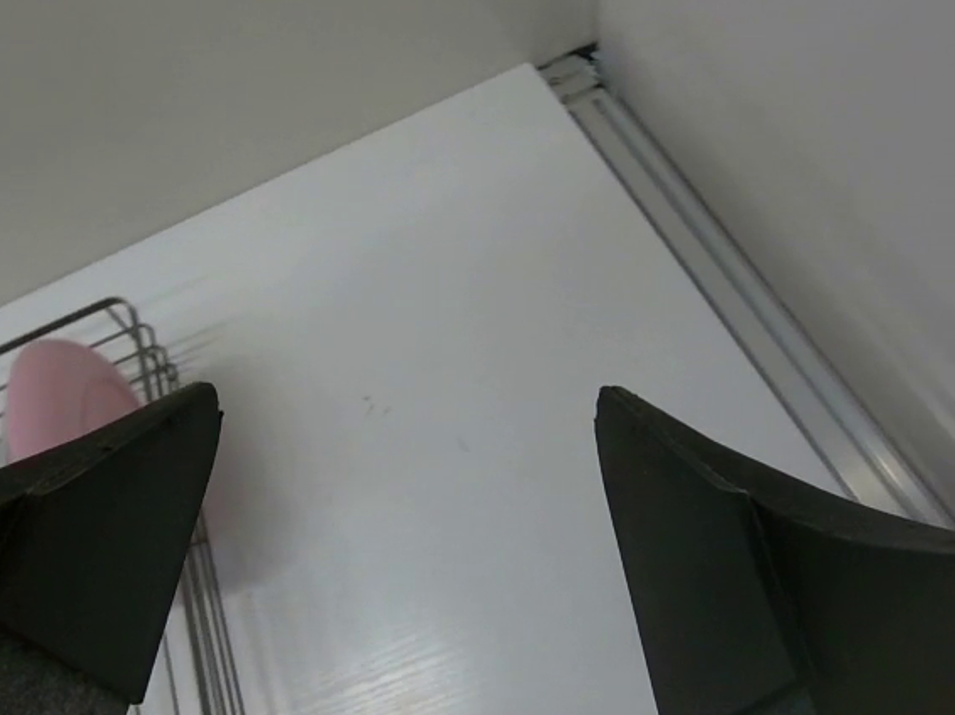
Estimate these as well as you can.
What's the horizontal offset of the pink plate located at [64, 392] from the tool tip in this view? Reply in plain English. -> The arm's lateral step to align the jaws with the pink plate located at [64, 392] is 9.1 inches left.
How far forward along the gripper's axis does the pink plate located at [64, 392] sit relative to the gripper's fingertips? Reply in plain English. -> In the pointing direction, the distance still to close between the jaws and the pink plate located at [64, 392] is 6.1 inches.
